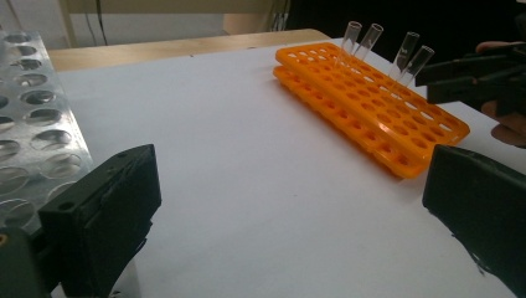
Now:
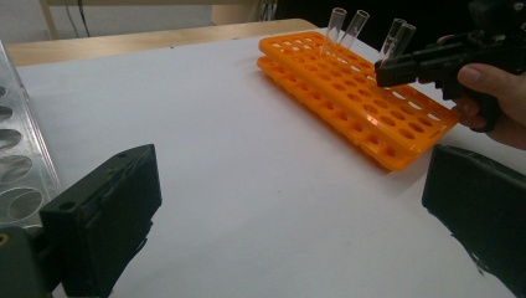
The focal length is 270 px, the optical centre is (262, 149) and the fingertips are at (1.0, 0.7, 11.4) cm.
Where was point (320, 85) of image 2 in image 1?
[335, 94]
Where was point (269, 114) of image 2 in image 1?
[285, 122]
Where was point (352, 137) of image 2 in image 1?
[365, 145]
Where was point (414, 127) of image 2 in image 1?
[426, 136]
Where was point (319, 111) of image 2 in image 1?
[333, 119]
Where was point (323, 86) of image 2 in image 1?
[337, 95]
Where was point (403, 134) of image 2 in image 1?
[415, 143]
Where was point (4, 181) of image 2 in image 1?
[58, 176]
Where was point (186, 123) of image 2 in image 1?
[206, 128]
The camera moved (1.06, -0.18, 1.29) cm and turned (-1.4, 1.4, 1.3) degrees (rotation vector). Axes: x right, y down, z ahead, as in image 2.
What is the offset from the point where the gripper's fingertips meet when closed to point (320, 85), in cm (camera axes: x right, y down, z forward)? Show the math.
In image 1: (335, 94)
Lens distortion: small
With the camera's turn undone = (335, 94) rotated by (1.4, -1.4, -1.3) degrees = (327, 86)
Parallax in x = 327 - 320 = 7 px, too small to triangulate
Estimated depth ~ 31.0 cm
Right of the camera = (x - centre x) * depth / focal length = (320 - 262) * 31.0 / 270 = 6.7 cm
Down from the camera = (y - centre y) * depth / focal length = (85 - 149) * 31.0 / 270 = -7.3 cm
From the fingertips = (right, down, depth) - fingertips = (6.7, -7.3, 31.0) - (1.0, 0.7, 11.4) = (5.7, -8.0, 19.6) cm
Between the fingers? no
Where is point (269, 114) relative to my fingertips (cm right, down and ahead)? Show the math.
In image 1: (285, 122)
Lens distortion: small
With the camera's turn undone = (285, 122) rotated by (1.4, -1.4, -1.3) degrees = (278, 115)
Parallax in x = 278 - 269 = 9 px, too small to triangulate
Estimated depth ~ 32.9 cm
Right of the camera = (x - centre x) * depth / focal length = (269 - 262) * 32.9 / 270 = 0.9 cm
Down from the camera = (y - centre y) * depth / focal length = (114 - 149) * 32.9 / 270 = -4.3 cm
From the fingertips = (right, down, depth) - fingertips = (0.9, -4.3, 32.9) - (1.0, 0.7, 11.4) = (-0.1, -5.0, 21.5) cm
Between the fingers? no
